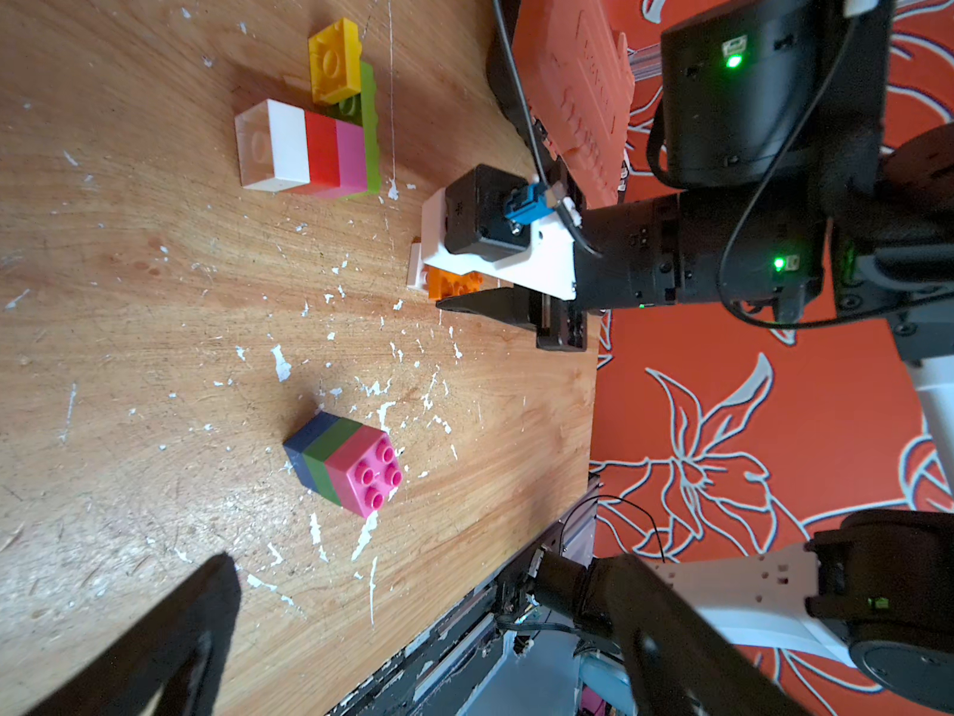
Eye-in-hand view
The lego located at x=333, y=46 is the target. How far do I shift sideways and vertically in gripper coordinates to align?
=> Move 47 mm to the left and 126 mm up.
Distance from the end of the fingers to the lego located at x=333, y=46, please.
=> It measures 239 mm.
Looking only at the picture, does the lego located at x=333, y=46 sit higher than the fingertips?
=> Yes.
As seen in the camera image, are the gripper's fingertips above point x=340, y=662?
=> Yes.
